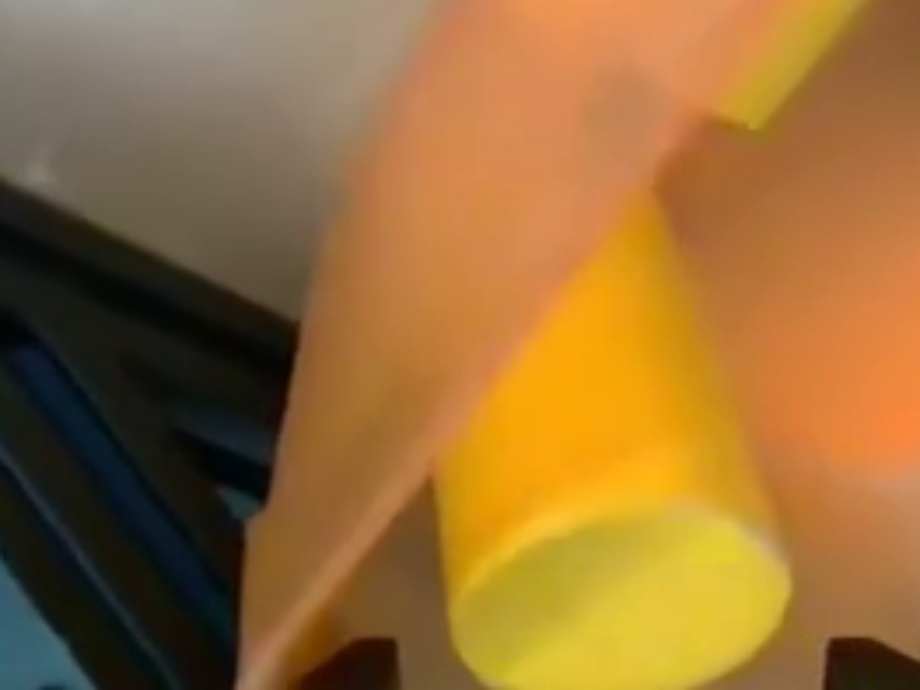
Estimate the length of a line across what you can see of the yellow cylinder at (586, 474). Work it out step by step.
Physical span ≈ 2.6 cm
Edge pixels: (442, 528), (734, 420)
Span in pixels = sqrt((734 - 442)^2 + (528 - 420)^2) = 311 px
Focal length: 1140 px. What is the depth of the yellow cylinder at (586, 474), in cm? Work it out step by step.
Distance from the camera = focal length * physical span / span in pixels = 1140 * 2.6 / 311 = 9.5 cm
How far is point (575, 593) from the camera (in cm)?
9.4
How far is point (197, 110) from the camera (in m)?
0.127
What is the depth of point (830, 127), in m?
0.136
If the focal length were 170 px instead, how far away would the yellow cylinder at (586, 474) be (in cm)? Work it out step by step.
Distance from the camera = focal length * physical span / span in pixels = 170 * 2.6 / 311 = 1.4 cm
